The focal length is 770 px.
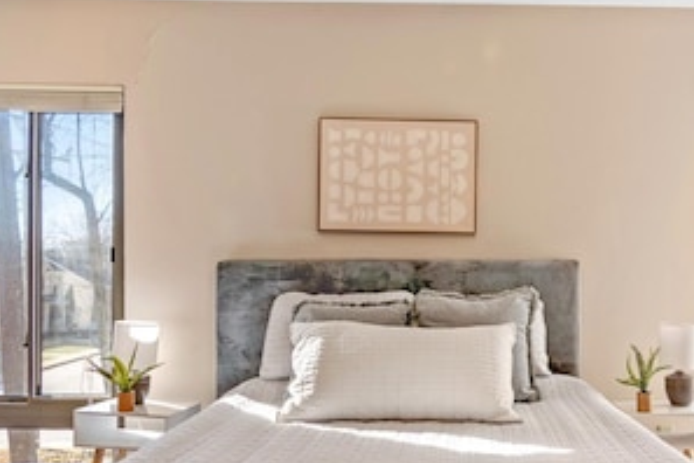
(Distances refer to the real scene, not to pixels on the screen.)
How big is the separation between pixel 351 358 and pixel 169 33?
208 cm

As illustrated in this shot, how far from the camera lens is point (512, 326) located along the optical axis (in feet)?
9.73

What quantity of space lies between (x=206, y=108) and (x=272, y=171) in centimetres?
44

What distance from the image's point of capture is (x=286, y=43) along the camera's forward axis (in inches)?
155

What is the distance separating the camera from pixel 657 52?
3.74 m

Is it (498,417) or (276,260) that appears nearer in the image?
(498,417)

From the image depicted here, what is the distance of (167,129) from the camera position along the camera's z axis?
3.97m

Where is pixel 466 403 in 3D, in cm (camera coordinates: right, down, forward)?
(41, 58, 254)

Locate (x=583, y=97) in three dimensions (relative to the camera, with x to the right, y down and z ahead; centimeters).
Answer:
(117, -66, 376)

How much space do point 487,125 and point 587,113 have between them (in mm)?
500

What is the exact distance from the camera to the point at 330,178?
382 centimetres

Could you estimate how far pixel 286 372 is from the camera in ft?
10.9

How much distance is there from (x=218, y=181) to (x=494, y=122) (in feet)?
4.50

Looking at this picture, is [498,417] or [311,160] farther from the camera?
[311,160]

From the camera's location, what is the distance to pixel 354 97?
12.7 feet

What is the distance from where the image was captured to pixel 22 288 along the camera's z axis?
4087 millimetres

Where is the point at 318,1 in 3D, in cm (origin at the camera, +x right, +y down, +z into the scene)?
(-11, -109, 391)

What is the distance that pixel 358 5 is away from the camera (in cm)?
391

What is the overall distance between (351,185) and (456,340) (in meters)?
1.29

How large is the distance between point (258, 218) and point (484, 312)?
1281 millimetres

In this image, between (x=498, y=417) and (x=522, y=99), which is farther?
(x=522, y=99)
